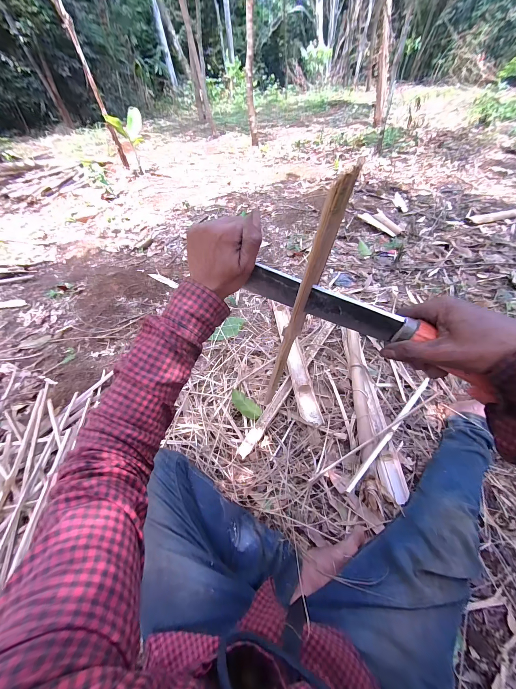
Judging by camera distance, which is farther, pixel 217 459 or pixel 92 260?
pixel 92 260

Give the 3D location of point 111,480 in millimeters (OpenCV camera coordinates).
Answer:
(-138, 127, 239)

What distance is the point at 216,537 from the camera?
1.611 ft

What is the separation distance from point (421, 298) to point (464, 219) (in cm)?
96.5

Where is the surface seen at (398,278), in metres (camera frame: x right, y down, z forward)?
(0.681, -0.318, 1.229)

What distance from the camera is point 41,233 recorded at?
192.6 centimetres

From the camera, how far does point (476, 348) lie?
0.705ft

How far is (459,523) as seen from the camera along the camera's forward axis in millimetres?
453

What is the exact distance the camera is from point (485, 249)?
136.0 cm

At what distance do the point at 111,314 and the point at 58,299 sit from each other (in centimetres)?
41.8

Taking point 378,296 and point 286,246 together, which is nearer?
point 378,296

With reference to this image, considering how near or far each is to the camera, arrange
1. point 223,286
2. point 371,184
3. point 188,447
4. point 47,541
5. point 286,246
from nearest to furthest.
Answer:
point 47,541 → point 223,286 → point 188,447 → point 286,246 → point 371,184

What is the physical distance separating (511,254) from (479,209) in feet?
1.967

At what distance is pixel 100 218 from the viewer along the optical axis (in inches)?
80.36

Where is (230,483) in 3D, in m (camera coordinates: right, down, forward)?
(-0.068, 0.345, 0.631)

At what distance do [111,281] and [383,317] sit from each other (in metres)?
1.413

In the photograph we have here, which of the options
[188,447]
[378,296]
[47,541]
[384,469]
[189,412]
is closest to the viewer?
[47,541]

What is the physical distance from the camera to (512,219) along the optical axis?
5.266ft

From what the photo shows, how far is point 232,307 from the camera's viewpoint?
1.120 m

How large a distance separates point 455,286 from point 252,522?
4.181 ft

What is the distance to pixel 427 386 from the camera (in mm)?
802

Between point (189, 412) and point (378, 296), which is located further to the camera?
point (378, 296)

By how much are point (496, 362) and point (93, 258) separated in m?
1.925
